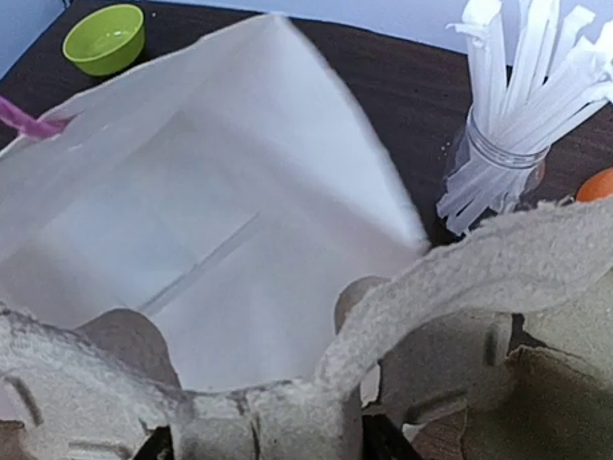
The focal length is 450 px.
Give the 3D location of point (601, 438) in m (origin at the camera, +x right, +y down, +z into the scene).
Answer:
(0.078, 0.056, 0.094)

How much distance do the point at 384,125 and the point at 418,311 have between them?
0.402m

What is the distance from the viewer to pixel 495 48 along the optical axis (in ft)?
0.708

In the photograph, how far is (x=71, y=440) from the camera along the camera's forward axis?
0.084 m

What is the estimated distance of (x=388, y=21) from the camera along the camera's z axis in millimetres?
506

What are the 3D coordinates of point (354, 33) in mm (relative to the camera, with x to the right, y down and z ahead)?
(62, -238, 513)

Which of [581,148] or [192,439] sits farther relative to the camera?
[581,148]

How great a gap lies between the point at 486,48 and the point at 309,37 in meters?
0.347

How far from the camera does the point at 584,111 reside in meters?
0.211

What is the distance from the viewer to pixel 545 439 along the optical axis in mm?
103

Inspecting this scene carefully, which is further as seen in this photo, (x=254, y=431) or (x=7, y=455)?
(x=7, y=455)

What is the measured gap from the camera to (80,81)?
1.715ft

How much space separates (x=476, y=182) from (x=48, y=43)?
641 mm

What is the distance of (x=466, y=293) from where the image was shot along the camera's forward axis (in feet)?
0.218

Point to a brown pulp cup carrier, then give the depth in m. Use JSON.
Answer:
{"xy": [262, 439], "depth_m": 0.065}

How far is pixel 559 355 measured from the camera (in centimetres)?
9.8

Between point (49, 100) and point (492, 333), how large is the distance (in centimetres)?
60.1

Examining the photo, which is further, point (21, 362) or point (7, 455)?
point (7, 455)
